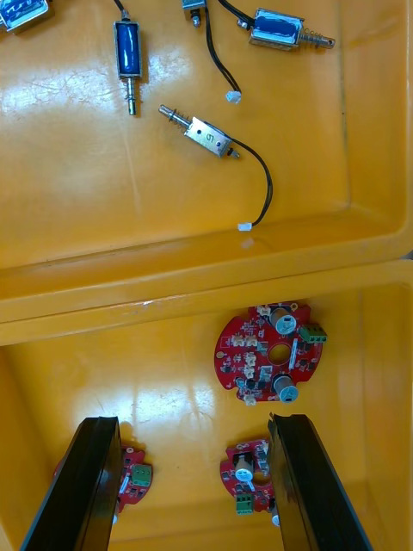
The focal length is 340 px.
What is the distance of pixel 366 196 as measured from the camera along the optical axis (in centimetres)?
22.4

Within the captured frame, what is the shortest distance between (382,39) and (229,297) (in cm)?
16.3

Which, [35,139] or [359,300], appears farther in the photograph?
[359,300]

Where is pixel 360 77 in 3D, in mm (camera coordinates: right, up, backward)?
(100, 117, -207)

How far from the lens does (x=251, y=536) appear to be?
0.346m

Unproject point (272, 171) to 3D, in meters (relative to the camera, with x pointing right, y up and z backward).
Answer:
(0.053, 0.068, -0.242)

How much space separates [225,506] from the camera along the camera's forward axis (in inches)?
13.27

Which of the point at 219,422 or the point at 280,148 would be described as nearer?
the point at 280,148

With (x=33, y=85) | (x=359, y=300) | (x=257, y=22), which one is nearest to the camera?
(x=257, y=22)

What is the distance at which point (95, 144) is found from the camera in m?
0.238

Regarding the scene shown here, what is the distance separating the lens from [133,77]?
0.704ft

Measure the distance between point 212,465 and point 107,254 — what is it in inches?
8.84

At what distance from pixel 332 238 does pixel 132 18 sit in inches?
7.41

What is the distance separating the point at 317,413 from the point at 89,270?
23.6 cm

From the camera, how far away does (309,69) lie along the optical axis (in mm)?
221

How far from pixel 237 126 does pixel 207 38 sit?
0.057 meters

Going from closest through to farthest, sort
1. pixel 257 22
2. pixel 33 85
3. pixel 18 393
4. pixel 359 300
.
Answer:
1. pixel 257 22
2. pixel 33 85
3. pixel 359 300
4. pixel 18 393

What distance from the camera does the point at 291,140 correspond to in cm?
23.6

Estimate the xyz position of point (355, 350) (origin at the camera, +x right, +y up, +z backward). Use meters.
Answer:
(0.133, -0.071, -0.284)

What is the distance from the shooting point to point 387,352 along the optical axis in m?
0.241

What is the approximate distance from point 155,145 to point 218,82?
0.059 m

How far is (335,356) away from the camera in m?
0.286

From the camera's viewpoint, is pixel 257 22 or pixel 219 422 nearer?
pixel 257 22
